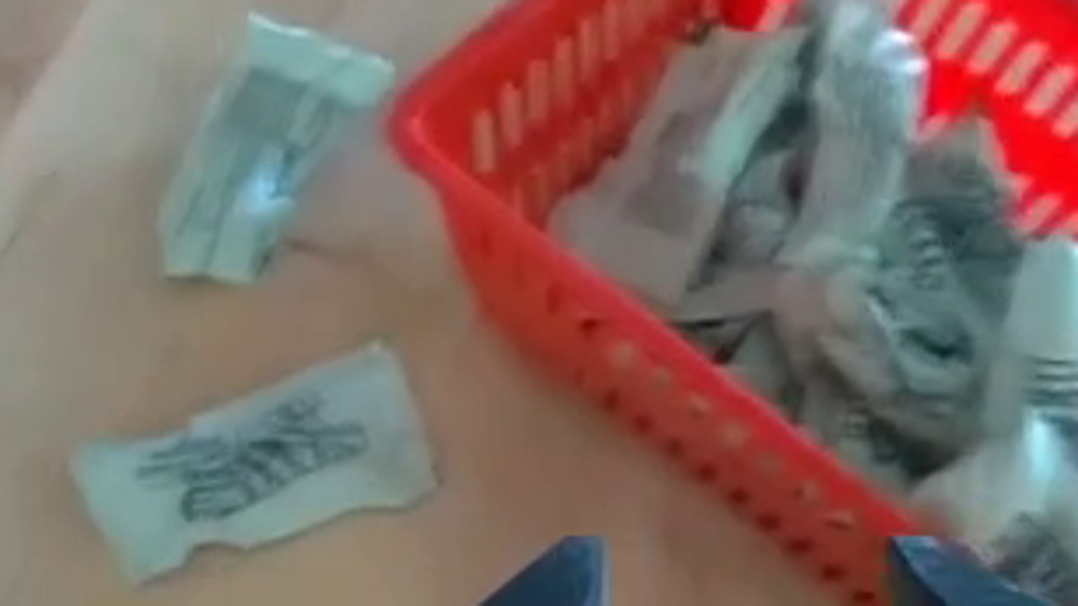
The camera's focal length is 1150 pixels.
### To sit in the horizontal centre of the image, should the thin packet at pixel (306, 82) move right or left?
Right.

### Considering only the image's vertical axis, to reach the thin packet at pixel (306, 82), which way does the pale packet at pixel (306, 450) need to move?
Up.

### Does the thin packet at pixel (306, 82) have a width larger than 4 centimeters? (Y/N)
N.

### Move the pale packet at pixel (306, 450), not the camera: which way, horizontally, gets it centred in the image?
Right.

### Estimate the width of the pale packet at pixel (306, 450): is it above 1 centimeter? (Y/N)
Y.

